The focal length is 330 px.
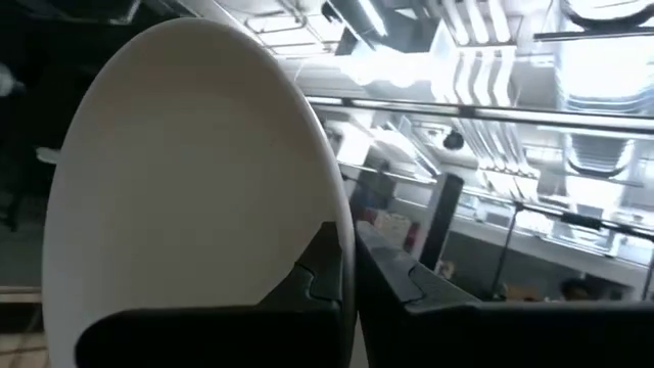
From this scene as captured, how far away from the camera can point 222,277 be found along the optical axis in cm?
15.1

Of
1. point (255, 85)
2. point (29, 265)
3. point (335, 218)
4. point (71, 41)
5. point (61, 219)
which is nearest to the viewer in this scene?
point (335, 218)

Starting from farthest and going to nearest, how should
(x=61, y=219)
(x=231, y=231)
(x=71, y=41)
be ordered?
1. (x=71, y=41)
2. (x=61, y=219)
3. (x=231, y=231)

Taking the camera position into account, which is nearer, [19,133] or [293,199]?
[293,199]

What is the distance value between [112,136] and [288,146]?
10.0 centimetres

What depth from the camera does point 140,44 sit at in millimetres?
139

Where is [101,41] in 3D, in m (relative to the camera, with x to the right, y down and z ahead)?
(-0.295, -0.185, 0.436)

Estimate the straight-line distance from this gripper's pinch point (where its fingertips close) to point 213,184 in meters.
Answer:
0.076

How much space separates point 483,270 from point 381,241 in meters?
3.215

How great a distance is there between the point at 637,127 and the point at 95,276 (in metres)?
2.972

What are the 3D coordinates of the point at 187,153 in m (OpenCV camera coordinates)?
(-0.064, -0.013, 0.155)

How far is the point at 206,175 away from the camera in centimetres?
15.2

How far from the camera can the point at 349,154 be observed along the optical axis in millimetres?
4255

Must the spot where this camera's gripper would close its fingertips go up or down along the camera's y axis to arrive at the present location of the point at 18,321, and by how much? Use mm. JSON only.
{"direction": "down", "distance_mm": 221}

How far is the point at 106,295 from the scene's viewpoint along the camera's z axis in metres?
0.169

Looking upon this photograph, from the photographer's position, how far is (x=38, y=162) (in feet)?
9.925

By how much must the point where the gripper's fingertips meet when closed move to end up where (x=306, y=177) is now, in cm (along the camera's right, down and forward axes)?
(-1.8, -2.0, 1.5)

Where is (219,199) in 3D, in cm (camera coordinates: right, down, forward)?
(-4.8, 0.8, 15.0)

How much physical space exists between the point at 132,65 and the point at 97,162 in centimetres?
5.7

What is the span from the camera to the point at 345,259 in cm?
8.4

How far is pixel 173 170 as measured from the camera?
160 millimetres

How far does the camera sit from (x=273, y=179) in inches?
5.29

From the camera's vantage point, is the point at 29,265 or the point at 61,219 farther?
the point at 29,265

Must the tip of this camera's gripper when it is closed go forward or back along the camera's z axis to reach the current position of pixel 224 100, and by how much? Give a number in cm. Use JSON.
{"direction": "forward", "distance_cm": 3.1}

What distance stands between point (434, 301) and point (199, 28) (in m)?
0.120

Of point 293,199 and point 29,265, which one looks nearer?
point 293,199
